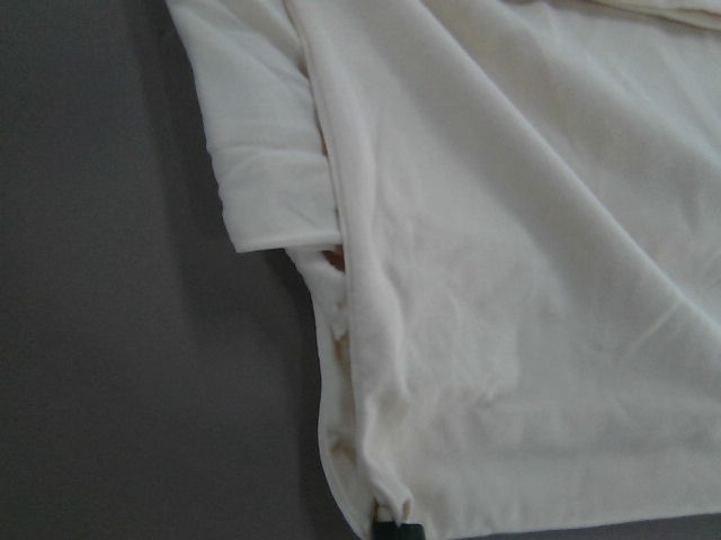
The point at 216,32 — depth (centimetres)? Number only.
17.8
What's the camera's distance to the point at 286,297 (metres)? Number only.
0.177
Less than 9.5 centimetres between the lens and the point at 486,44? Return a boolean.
False
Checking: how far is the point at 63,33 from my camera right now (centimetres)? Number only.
17.4
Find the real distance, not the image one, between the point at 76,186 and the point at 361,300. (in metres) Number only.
0.099
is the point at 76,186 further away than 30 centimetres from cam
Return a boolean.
False
